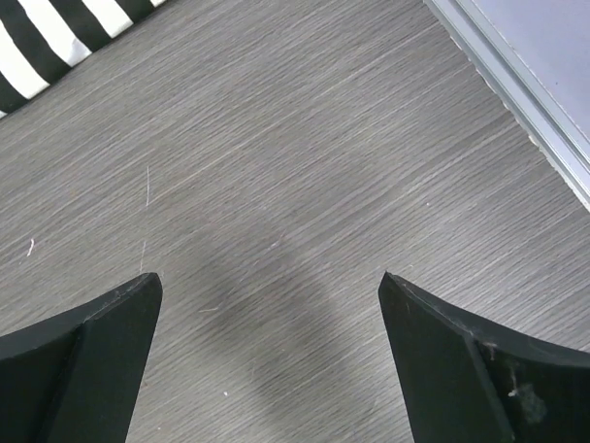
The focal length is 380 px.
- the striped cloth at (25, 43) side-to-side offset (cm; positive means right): -17.6
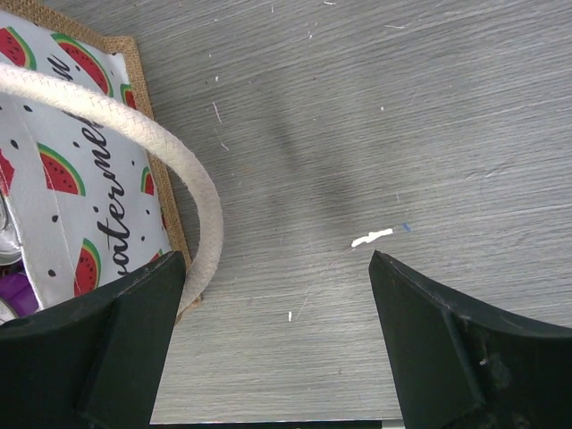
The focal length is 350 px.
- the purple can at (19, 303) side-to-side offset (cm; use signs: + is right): -14.5
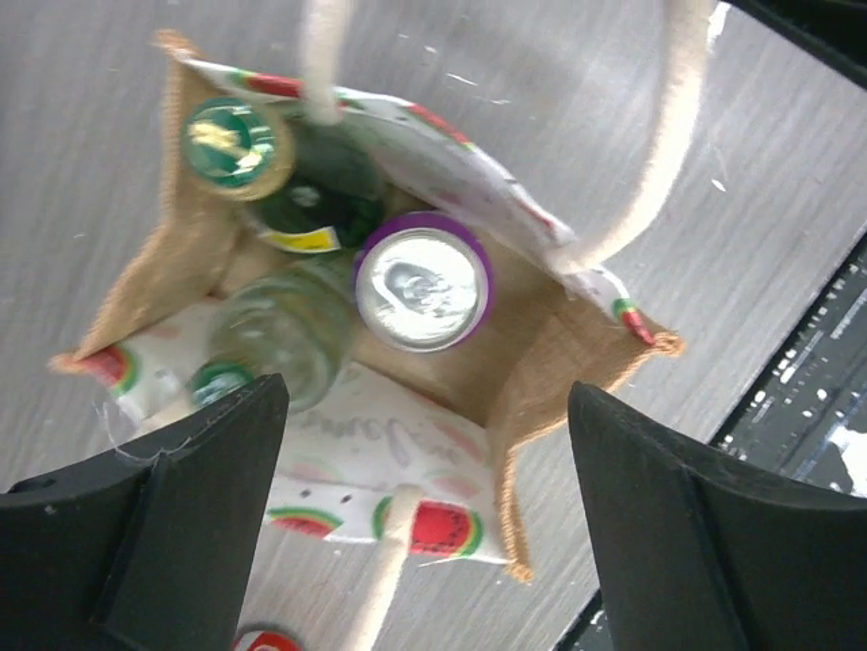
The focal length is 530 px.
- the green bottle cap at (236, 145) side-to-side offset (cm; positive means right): -5.2
